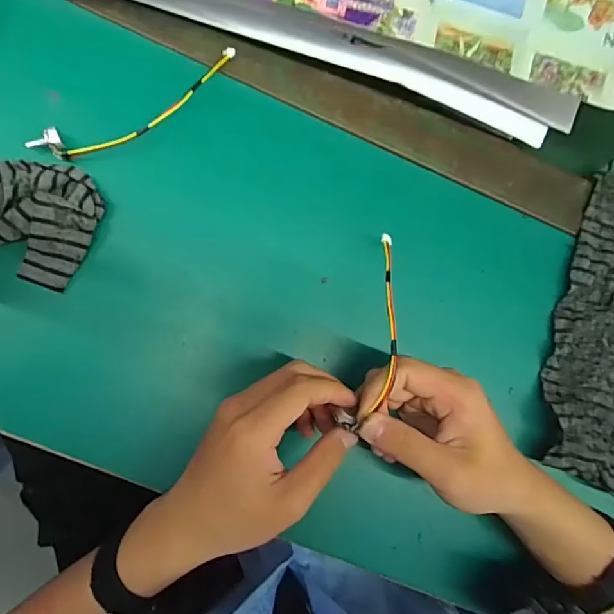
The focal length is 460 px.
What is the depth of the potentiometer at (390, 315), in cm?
30.2
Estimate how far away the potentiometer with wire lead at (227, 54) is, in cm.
33.5
